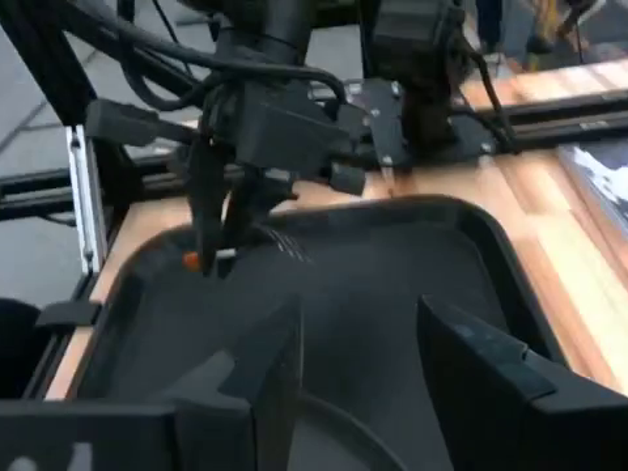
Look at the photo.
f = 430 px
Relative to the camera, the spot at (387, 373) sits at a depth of 314 mm.
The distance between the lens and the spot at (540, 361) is 69 mm.
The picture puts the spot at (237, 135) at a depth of 249 mm.
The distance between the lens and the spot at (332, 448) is 265 mm.
